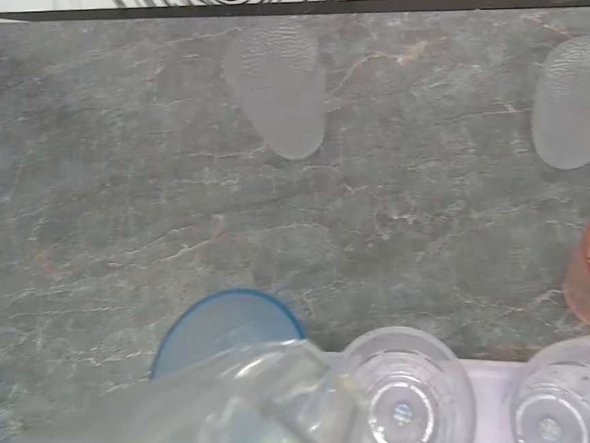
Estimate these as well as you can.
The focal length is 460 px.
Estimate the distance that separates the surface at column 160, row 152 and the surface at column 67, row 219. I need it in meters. 0.110 m.
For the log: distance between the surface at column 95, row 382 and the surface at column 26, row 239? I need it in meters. 0.166 m.
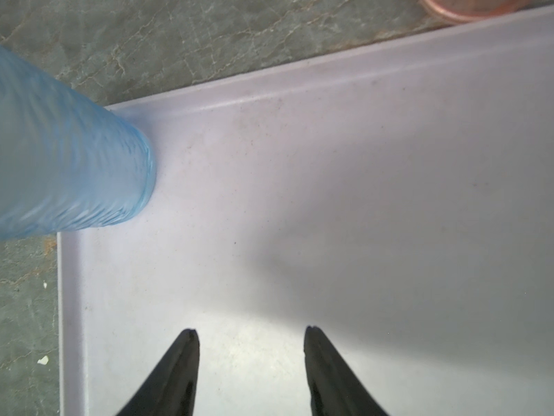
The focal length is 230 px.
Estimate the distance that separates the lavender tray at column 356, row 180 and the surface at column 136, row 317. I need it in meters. 0.159 m.
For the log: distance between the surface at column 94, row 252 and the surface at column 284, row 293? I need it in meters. 0.136 m.
